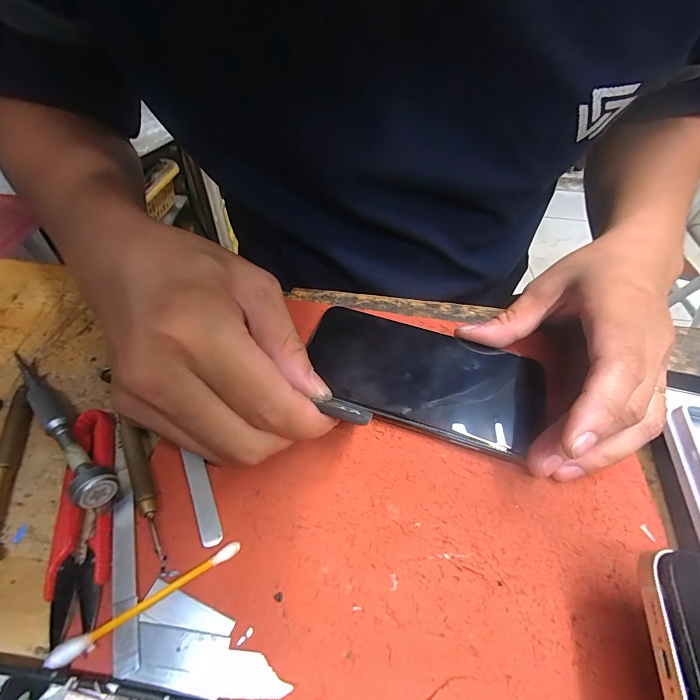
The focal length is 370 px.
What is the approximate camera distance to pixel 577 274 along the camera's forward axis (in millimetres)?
216

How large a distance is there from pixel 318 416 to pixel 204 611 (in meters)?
0.09

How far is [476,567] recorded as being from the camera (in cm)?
16.7

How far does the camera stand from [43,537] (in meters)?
0.17

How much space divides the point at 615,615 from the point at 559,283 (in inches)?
6.65

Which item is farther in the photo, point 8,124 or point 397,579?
point 8,124

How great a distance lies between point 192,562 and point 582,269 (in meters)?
0.25

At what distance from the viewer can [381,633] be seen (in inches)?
5.90

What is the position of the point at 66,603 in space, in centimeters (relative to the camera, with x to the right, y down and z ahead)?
(-11.5, 10.3, 15.0)

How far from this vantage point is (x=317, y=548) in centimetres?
16.8

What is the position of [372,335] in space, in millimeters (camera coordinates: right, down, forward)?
(14, -9, 232)

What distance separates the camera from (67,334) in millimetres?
236

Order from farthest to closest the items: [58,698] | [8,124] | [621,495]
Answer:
[8,124]
[621,495]
[58,698]

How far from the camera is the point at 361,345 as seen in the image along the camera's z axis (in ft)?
0.74

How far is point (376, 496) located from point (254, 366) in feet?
0.30

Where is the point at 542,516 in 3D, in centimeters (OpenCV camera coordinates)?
(9.5, 8.2, 18.1)

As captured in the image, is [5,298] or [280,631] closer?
[280,631]

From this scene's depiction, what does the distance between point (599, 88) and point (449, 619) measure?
0.915 ft

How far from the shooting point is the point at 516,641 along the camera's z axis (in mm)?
151

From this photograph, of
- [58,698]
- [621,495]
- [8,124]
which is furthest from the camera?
[8,124]

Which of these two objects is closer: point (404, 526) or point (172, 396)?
point (172, 396)

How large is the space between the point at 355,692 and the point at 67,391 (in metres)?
0.21

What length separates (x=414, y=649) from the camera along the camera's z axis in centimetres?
14.7
